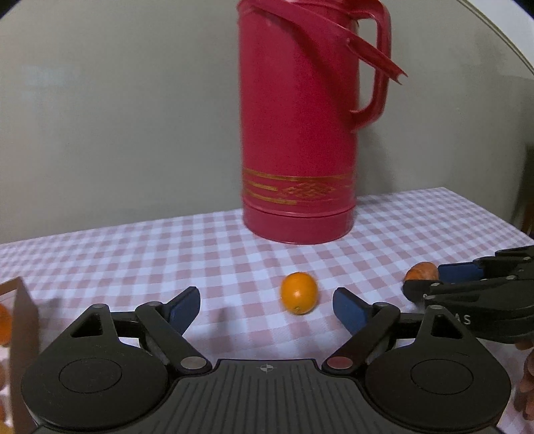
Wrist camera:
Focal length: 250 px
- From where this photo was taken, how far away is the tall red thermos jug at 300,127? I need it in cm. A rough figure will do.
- Around 23 cm
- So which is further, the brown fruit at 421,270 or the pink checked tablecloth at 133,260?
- The pink checked tablecloth
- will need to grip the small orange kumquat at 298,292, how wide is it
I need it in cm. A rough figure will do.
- Around 3 cm
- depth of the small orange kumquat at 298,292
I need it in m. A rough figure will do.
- Around 0.18 m
